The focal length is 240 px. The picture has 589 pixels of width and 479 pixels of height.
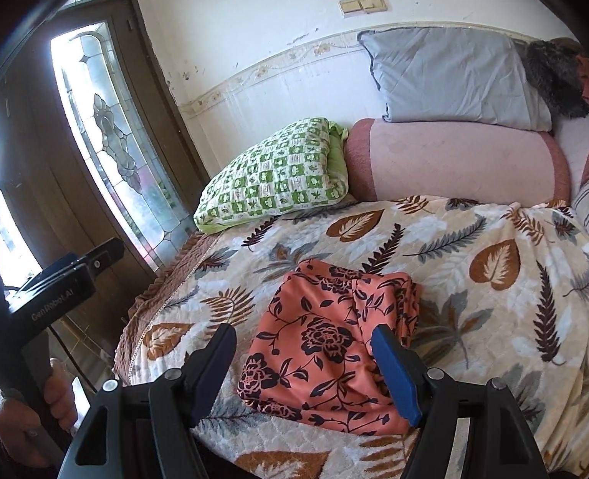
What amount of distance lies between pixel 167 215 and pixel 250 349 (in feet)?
3.338

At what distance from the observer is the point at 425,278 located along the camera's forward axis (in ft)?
1.290

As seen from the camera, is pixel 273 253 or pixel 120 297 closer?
pixel 273 253

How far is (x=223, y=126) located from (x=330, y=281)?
1111mm

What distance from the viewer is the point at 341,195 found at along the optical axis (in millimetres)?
648

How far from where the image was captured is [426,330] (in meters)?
0.309

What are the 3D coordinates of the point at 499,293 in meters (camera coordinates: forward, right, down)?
(0.297, 0.368, 0.088)

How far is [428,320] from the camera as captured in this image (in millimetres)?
321

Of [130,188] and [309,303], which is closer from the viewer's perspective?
[309,303]

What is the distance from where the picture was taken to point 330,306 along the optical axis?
355 millimetres

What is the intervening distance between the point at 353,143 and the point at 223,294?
611 mm

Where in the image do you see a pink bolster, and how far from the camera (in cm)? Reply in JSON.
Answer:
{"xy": [459, 161], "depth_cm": 54.1}

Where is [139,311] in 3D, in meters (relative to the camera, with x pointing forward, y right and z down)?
(0.554, -0.449, 0.198)

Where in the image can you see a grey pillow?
(451, 77)

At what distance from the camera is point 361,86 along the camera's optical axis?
76.7 cm

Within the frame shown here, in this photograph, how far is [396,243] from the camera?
0.495m

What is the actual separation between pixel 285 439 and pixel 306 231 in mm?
498

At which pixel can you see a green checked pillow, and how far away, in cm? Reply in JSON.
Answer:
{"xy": [274, 176], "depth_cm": 67.7}

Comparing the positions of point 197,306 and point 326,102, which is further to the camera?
point 326,102

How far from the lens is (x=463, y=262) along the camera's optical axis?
385 millimetres
